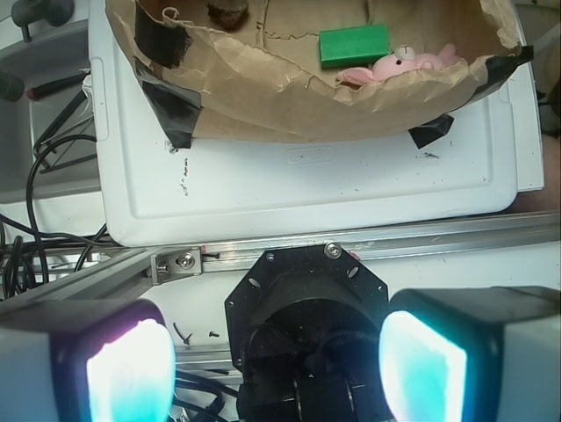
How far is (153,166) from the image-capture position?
0.920ft

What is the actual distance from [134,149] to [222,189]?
0.098 m

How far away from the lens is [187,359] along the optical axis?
10.67 inches

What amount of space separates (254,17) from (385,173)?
19.9 centimetres

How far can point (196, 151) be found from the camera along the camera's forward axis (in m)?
0.279

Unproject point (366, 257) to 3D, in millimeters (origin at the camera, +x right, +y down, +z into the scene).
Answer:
(92, 39, 266)

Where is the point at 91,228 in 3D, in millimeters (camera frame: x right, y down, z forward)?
(-181, 13, 291)

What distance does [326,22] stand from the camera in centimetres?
27.1

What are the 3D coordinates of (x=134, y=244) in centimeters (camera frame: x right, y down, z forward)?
(-12.8, 2.9, 27.8)

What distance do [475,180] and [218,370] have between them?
0.991 ft

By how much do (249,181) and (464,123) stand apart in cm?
21.4

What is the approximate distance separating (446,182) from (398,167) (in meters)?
0.048

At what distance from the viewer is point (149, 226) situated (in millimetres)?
277

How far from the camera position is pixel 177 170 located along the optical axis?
0.279 metres

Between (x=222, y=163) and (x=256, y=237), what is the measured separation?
0.078m

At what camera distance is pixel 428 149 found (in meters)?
0.268

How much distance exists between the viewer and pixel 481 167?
263mm

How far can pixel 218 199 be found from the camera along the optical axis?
27.6 centimetres
